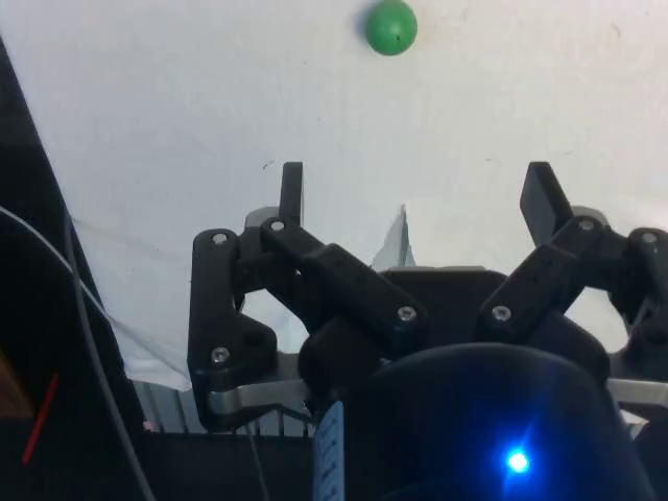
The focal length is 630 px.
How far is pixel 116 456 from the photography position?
1147 millimetres

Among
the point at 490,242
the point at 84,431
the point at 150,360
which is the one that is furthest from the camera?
the point at 84,431

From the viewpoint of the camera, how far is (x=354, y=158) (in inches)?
25.28

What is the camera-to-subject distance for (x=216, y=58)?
57.1cm

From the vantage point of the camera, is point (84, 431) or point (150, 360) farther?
point (84, 431)

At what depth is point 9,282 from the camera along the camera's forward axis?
3.507 feet

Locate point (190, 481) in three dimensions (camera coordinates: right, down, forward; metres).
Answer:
(-0.240, 0.363, 1.054)

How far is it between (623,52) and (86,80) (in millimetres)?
480

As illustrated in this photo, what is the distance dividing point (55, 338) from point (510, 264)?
0.84m

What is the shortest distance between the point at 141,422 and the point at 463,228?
0.65 meters

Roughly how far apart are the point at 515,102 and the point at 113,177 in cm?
41.3

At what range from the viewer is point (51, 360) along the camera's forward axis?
121.2cm

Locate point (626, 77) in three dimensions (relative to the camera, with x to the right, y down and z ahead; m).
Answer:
(0.257, -0.163, 0.567)

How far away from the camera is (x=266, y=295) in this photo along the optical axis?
2.625ft

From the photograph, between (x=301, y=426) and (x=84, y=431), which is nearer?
(x=301, y=426)

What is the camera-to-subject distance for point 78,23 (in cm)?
55.2

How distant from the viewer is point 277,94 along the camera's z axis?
0.59 meters

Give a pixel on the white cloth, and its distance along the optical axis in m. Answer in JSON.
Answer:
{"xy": [209, 105], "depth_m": 0.606}
